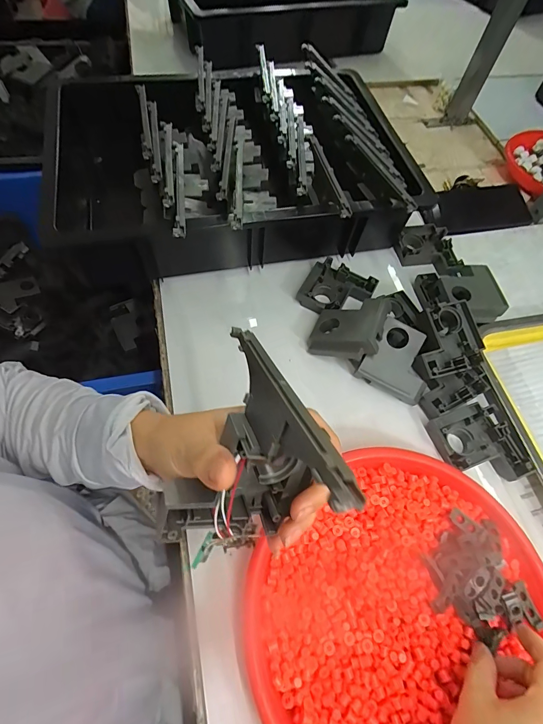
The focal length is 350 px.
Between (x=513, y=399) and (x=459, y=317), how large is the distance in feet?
0.37

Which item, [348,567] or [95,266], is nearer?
[348,567]

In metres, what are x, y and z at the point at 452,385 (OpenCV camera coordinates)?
(0.212, 0.028, 0.417)

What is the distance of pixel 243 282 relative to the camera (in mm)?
470

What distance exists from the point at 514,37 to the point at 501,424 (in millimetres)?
1041

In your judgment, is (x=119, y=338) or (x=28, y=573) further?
(x=119, y=338)

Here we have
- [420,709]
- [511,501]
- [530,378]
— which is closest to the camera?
[420,709]

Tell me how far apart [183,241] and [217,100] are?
198mm

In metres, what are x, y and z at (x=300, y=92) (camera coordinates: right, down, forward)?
(0.042, -0.398, 0.523)

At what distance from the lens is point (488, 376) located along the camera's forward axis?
0.40m

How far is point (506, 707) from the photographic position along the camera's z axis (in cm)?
22.4

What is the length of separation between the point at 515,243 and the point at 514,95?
1.915 ft

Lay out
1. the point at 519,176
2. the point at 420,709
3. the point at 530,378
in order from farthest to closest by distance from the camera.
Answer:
1. the point at 519,176
2. the point at 530,378
3. the point at 420,709

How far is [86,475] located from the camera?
0.28 metres

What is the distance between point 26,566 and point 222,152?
0.41 meters

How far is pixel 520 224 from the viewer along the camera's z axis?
1.847 ft

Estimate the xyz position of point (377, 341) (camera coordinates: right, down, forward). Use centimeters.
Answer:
(11.7, -2.2, 39.1)

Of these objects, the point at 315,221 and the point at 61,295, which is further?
the point at 61,295

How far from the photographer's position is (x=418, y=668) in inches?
10.88

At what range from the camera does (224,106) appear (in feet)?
1.46

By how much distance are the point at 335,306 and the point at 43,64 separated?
100.0 centimetres

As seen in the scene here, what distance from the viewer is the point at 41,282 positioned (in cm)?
77.6

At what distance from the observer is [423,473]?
0.35 meters
